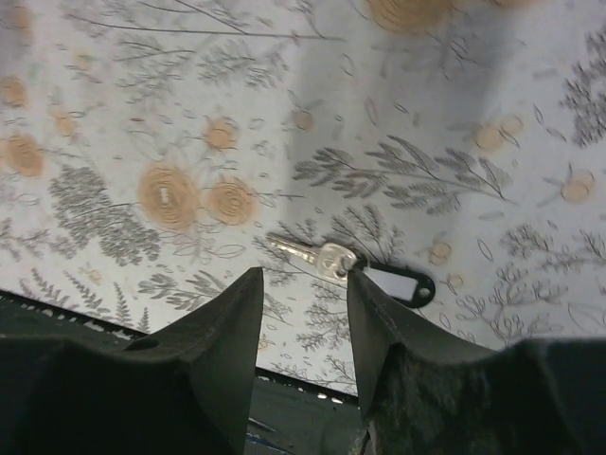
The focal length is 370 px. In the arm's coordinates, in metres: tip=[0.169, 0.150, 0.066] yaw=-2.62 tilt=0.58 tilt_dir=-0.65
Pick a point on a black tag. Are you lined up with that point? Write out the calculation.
Black tag: at (419, 291)
Going straight down, the gripper lands at: (333, 228)
Error right in the image ≈ 0.049 m
Error up in the image ≈ -0.033 m
Image right, in the arm's axes = (cos(yaw), sin(yaw)) = (cos(-2.62), sin(-2.62)) = (-0.867, -0.498)
Image up, in the arm's axes = (-sin(yaw), cos(yaw)) = (0.498, -0.867)
Move = error right × image right + error up × image up = 0.049 × (-0.867, -0.498) + (-0.033) × (0.498, -0.867) = (-0.059, 0.004) m
Goal = tip + move = (0.169, 0.150) + (-0.059, 0.004) = (0.110, 0.154) m
Length of the move = √((-0.059)² + 0.004²) = 0.059 m
Lined up (within 0.02 m)? 0.059 ≥ 0.02, so no
